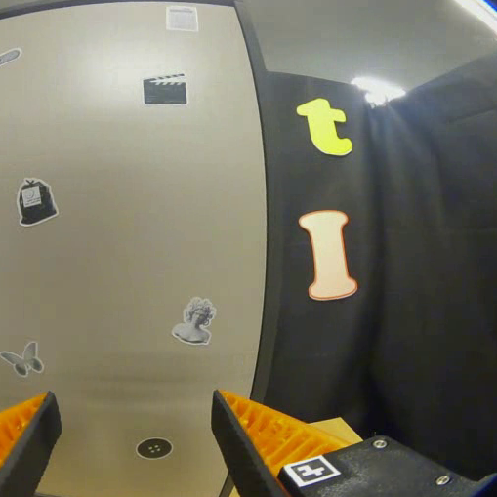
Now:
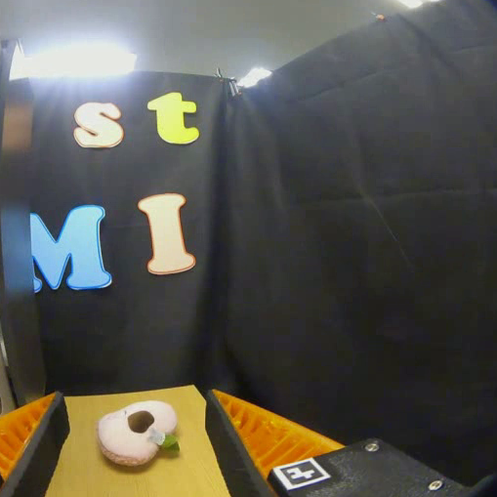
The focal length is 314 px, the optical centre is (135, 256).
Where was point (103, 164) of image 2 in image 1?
hidden
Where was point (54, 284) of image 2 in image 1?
hidden
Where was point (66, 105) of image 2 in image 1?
hidden
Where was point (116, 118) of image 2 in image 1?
hidden
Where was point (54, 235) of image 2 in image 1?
hidden
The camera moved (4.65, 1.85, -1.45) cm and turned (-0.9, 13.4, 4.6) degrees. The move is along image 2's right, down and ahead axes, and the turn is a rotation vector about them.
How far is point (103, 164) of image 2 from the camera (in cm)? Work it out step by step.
Same point in image 1: hidden, so can't triangulate
Estimated depth ≈ 113.8 cm
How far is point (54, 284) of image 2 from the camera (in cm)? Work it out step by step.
Same point in image 1: hidden, so can't triangulate
Estimated depth ≈ 103.0 cm
